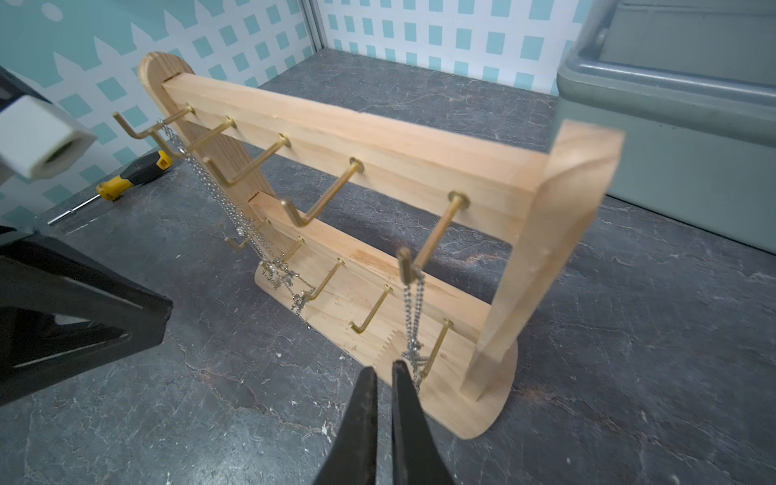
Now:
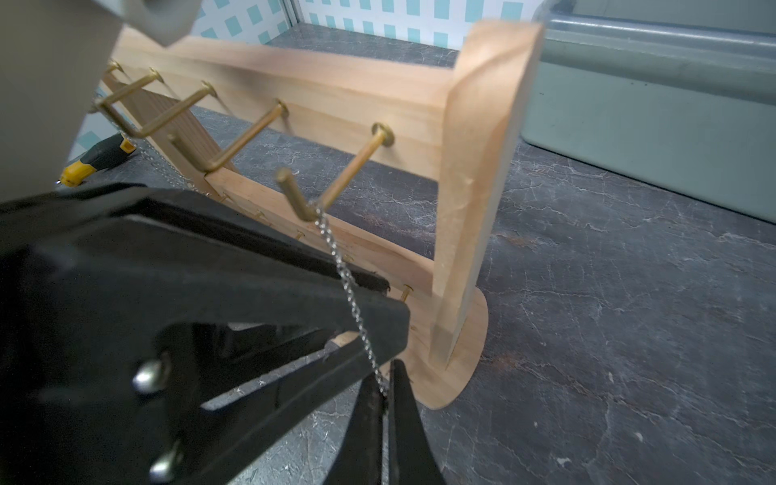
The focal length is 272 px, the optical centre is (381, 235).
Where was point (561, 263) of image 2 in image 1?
[588, 296]
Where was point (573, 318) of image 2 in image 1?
[603, 353]
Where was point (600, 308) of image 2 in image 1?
[630, 344]
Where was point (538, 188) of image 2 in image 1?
hidden
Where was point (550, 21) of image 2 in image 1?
[579, 66]
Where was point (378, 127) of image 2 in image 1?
[456, 194]
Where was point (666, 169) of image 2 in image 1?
[693, 207]
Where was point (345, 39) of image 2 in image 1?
[368, 65]
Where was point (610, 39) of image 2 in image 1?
[638, 85]
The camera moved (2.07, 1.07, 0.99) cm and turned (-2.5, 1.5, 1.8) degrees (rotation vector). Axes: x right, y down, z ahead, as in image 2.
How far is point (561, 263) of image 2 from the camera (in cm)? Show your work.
Match in image 1: (588, 296)
Lens distortion: small
With the camera's turn undone = (588, 296) rotated by (2.5, -1.5, -1.8) degrees = (577, 276)
Disparity in x = 577 - 561 = 16 px
Pixels from centre = 577 - 381 = 196 px
Depth = (focal length · move right - pixels from centre · move ahead) / disparity = (272 · 2.07 - 196 · 0.99) / 16 = (563.04 - 194.04) / 16 = 369 / 16 = 23.1 cm
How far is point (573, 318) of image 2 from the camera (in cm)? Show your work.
Match in image 1: (603, 353)
Lens distortion: small
With the camera's turn undone = (603, 353) rotated by (2.5, -1.5, -1.8) degrees = (591, 330)
Disparity in x = 591 - 573 = 18 px
Pixels from centre = 591 - 381 = 210 px
Depth = (focal length · move right - pixels from centre · move ahead) / disparity = (272 · 2.07 - 210 · 0.99) / 18 = (563.04 - 207.9) / 18 = 355.14 / 18 = 19.7 cm
